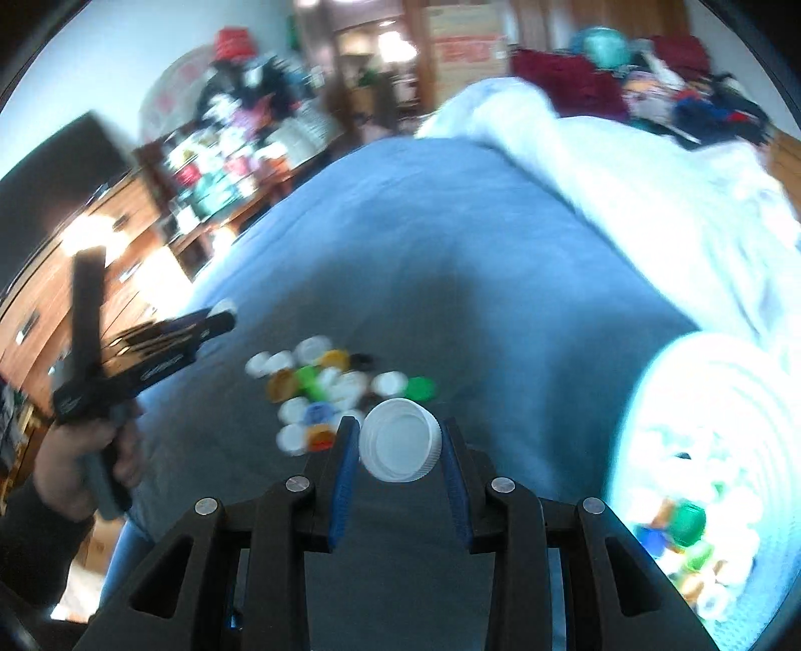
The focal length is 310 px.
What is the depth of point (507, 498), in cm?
7.0
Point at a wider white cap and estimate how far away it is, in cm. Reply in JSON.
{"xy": [400, 445], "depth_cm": 11.1}
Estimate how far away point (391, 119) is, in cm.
309.4
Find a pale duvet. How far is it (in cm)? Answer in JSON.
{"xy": [625, 175], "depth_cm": 47.3}
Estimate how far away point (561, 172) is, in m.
0.506
